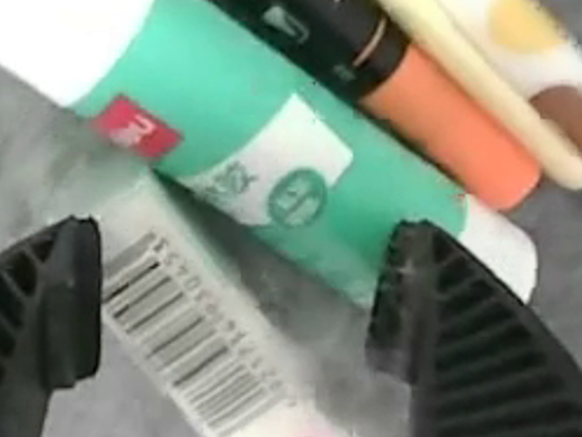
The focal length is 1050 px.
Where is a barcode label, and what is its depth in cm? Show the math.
Position in the image: (225, 393)
Endpoints: (114, 255), (253, 419)
Apparent size = sqrt((253 - 114)**2 + (419 - 255)**2) = 215 px
True size ~ 2.7 cm
Depth = focal length * true size / apparent size = 1050 * 2.7 / 215 = 13.2 cm
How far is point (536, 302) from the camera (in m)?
0.151
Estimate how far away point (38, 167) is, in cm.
13.7
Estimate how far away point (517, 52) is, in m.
0.132
